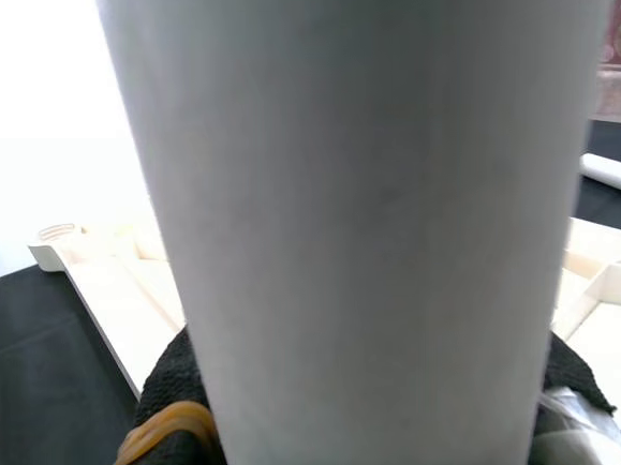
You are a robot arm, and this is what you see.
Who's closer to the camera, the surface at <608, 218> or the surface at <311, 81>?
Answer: surface at <311, 81>
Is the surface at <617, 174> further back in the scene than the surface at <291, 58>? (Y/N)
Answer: Y
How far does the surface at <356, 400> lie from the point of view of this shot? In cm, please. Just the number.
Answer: 5.6
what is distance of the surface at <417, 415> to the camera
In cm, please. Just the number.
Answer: 5.7
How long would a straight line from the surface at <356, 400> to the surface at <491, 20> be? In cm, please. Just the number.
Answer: 4.6
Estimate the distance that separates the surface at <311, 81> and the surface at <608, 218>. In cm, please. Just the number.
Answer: 43.4
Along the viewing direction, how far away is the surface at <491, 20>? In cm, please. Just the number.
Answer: 4.1
